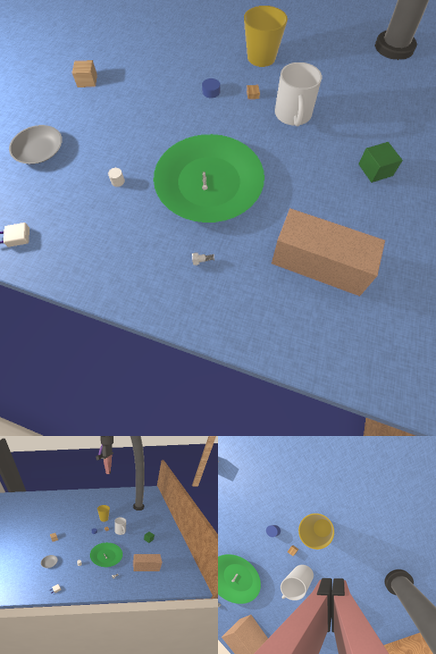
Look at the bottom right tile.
Input: how far is the cylinder off the gripper line vertically in the hand cam
[mm] Answer in a sentence.
Output: The vertical component of the cylinder's offset from the gripper axis, in the wrist image, is 14mm up.
Input: What translation, sideways and vertical only, points the jaws at the cup seen at <316, 531> in mm? Answer in a sentence.
Output: Aiming the tool tip at the cup seen at <316, 531> without moving forward requires 75mm to the left and 12mm up.
Input: Lateral offset, tool tip to the cylinder in mm? Answer in a sentence.
Output: The TCP must translate sideways to align with the cylinder, by 213mm to the left.
Input: Is the block seen at <293, 550> positioned to the left or right of the gripper in this frame? Answer in a sentence.
Output: For alignment with the block seen at <293, 550>, the direction of travel is left.
Input: Which way is the mug seen at <296, 586> from the gripper, left or right? Answer in a sentence.
Output: To grasp the mug seen at <296, 586>, the jaws have to slide left.
Input: Tell me whether the jaws would still fall short of the block seen at <293, 550> once pushed 100mm along their axis. (Y/N)
Output: Y
